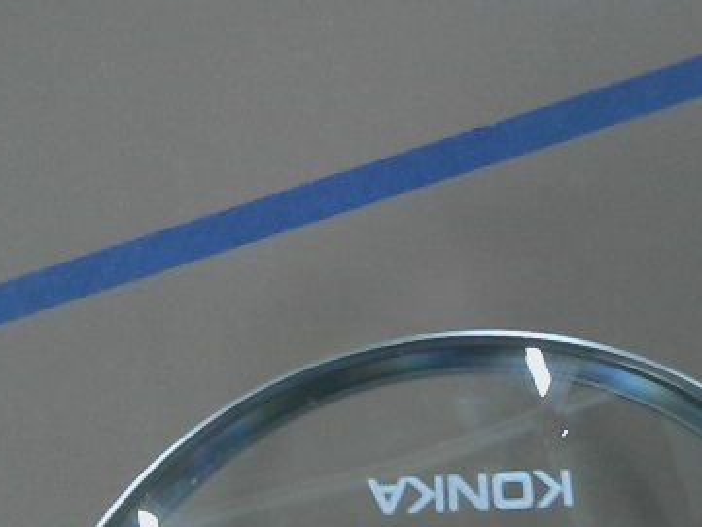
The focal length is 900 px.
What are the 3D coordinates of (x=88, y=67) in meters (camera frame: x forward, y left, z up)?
(0.241, 0.066, 0.050)

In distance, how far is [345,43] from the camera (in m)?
0.235

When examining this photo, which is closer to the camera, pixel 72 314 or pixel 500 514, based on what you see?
pixel 500 514

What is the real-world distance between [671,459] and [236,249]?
0.117 m

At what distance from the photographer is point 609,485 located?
203mm

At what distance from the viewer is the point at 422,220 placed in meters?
0.226

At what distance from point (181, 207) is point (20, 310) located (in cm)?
4.8

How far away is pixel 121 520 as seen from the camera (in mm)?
204

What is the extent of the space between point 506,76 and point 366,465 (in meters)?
0.103

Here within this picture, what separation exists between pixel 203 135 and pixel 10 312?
0.065 m

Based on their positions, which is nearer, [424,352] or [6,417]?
[424,352]

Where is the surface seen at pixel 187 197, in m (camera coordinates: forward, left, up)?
(0.234, 0.041, 0.016)

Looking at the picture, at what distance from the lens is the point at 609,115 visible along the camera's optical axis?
22.5 centimetres

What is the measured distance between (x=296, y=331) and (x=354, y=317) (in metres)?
0.015

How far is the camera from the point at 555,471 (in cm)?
20.5

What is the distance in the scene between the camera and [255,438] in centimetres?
21.3

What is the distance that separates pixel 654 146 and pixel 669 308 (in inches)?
1.61

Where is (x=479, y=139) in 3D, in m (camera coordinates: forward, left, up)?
(0.228, -0.032, 0.031)

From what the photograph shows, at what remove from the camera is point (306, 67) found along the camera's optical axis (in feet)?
0.771

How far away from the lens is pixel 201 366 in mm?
228
